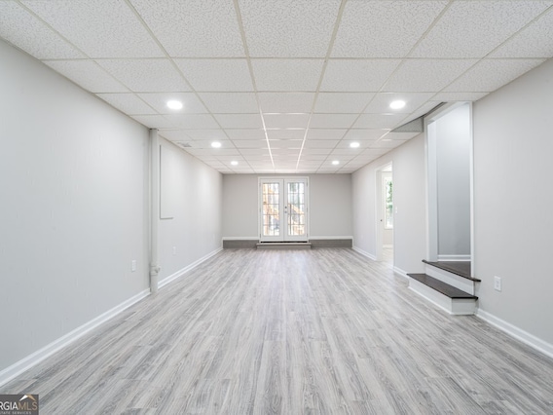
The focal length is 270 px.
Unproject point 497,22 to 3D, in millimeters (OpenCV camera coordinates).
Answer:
(1396, -1167, 1613)

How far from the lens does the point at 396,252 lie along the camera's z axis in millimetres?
5000

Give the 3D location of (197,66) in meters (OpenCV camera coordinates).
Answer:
(-0.64, -1.14, 2.19)

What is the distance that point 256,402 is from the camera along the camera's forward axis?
1.58 m

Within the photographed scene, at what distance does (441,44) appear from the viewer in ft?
6.02

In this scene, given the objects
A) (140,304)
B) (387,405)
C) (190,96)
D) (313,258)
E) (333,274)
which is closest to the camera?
(387,405)

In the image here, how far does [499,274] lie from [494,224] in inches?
19.2

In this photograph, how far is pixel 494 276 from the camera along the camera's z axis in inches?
101

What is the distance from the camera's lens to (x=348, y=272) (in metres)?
4.99

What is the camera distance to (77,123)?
253 centimetres

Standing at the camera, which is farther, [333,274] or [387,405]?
[333,274]

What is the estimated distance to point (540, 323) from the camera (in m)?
2.07

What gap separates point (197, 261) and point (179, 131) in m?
2.98

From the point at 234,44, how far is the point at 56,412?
2509mm

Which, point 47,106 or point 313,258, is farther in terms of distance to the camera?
point 313,258

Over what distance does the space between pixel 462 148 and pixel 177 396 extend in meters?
4.70

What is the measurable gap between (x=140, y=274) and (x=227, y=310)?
4.47 ft

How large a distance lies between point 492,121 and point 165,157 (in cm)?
432

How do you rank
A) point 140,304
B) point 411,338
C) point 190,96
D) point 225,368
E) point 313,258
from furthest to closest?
point 313,258 → point 140,304 → point 190,96 → point 411,338 → point 225,368

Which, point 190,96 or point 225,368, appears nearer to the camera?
point 225,368

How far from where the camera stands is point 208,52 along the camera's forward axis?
1.99 m

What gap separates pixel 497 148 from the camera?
8.34ft

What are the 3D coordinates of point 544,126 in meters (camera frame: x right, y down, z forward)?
(2.17, -0.66, 2.05)
